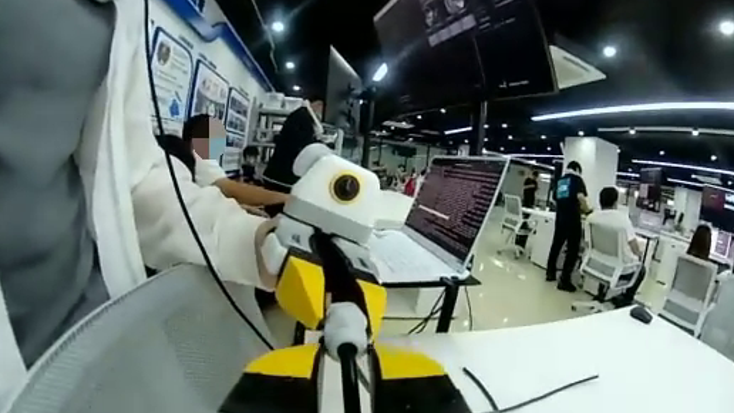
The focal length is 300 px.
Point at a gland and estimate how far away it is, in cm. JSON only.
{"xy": [344, 328], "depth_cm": 12.5}
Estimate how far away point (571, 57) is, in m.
2.054
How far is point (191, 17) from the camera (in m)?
1.759
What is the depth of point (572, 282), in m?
2.697
